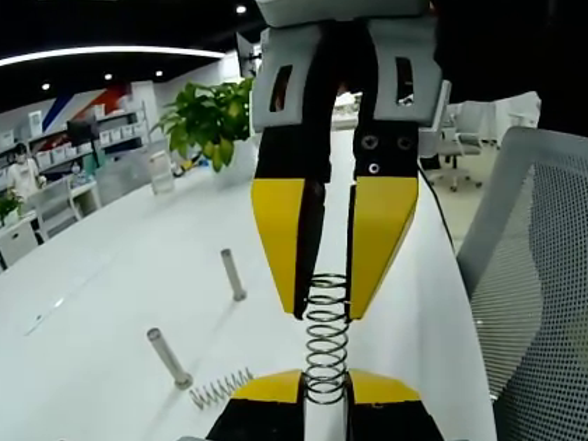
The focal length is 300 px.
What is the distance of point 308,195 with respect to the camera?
0.338ft

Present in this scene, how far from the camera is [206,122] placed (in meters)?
0.755

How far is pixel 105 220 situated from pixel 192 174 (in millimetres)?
480

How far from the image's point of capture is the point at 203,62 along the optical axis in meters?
5.660

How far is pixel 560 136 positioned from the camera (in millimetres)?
169

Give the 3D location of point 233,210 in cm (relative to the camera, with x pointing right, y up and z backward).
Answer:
(-12.9, 2.1, -62.1)

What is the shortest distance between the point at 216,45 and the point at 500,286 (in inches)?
249.85

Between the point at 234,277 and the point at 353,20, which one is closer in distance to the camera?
the point at 353,20

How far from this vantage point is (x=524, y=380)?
0.141 meters

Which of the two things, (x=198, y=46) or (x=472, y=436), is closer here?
(x=472, y=436)

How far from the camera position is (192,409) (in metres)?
0.181

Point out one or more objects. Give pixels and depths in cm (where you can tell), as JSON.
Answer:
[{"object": "white table", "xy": [2, 349]}, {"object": "loose spring", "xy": [221, 388], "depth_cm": 19.9}]

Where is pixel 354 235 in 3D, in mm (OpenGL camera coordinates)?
(19, -5, -91)

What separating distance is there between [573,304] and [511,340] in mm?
72

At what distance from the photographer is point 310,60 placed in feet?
0.379

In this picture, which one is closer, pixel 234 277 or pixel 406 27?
pixel 406 27

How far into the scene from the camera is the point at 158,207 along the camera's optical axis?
799 millimetres

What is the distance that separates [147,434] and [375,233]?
0.716 ft
